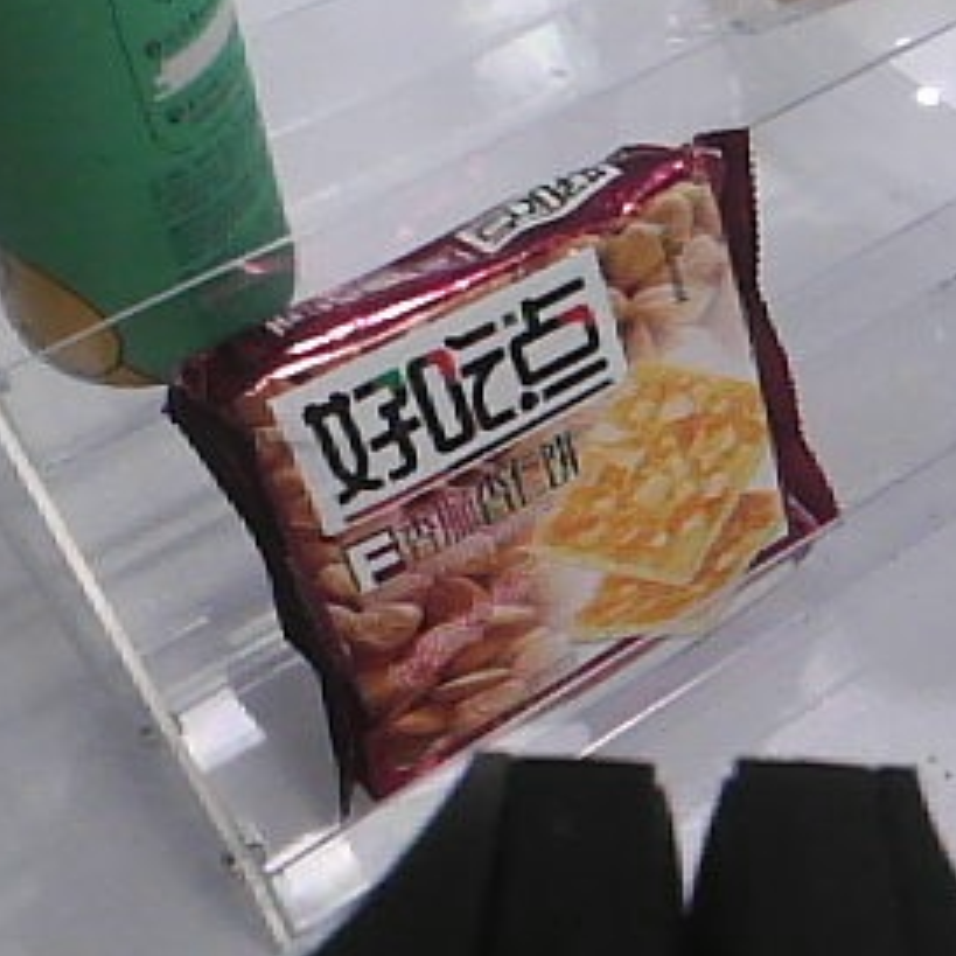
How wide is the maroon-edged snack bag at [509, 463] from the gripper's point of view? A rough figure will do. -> roughly 136 mm
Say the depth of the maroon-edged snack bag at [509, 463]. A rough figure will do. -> roughly 386 mm
